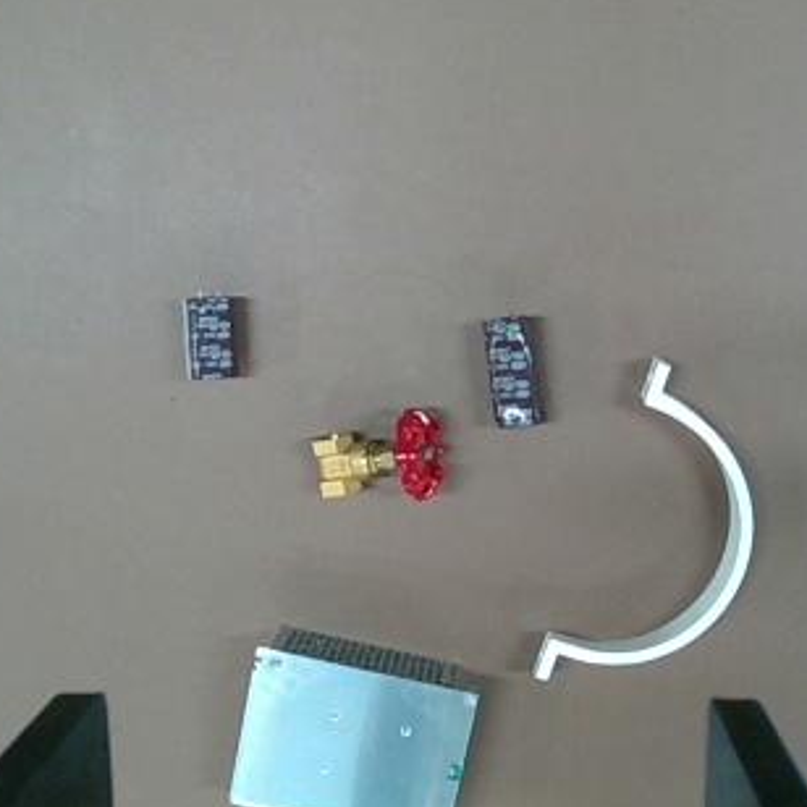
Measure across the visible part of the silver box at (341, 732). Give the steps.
True size ~ 12.7 cm
Edge pixels: (248, 712), (466, 759)
Size in pixels = sqrt((466 - 248)**2 + (759 - 712)**2) = 223 px
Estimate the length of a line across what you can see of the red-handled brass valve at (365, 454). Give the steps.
True size ~ 7.3 cm
Edge pixels: (315, 454), (444, 454)
Size in pixels = 444 - 315 = 129 px
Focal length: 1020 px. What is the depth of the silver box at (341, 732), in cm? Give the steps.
Distance = focal length * true size / size in pixels = 1020 * 12.7 / 223 = 58.1 cm
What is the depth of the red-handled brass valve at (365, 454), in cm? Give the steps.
Distance = focal length * true size / size in pixels = 1020 * 7.3 / 129 = 57.7 cm
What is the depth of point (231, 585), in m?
0.608
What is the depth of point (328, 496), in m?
0.583
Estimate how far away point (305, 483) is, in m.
0.602
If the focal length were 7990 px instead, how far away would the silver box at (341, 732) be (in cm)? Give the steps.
Distance = focal length * true size / size in pixels = 7990 * 12.7 / 223 = 455.0 cm
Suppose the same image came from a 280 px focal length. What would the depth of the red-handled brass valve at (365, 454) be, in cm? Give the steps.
Distance = focal length * true size / size in pixels = 280 * 7.3 / 129 = 15.8 cm
